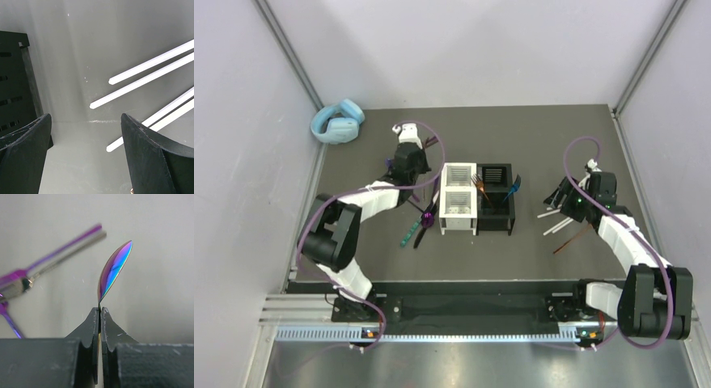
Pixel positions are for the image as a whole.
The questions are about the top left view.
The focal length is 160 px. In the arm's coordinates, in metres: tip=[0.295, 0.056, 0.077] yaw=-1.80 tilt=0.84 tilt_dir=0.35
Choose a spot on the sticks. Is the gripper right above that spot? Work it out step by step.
Sticks: at (165, 55)
Where the gripper would land: (113, 102)
Error right in the picture ≈ 0.055 m
Error up in the picture ≈ 0.056 m
Picture right, in the arm's axes = (cos(yaw), sin(yaw)) = (cos(-1.80), sin(-1.80)) = (-0.227, -0.974)
Picture up, in the arm's axes = (-sin(yaw), cos(yaw)) = (0.974, -0.227)
Move = error right * picture right + error up * picture up = 0.055 * (-0.227, -0.974) + 0.056 * (0.974, -0.227) = (0.042, -0.066) m
Target = tip + move = (0.295, 0.056) + (0.042, -0.066) = (0.337, -0.010) m
Length of the move = sqrt(0.042^2 + (-0.066)^2) = 0.078 m
Lined up (within 0.02 m)? 0.078 >= 0.02, so no
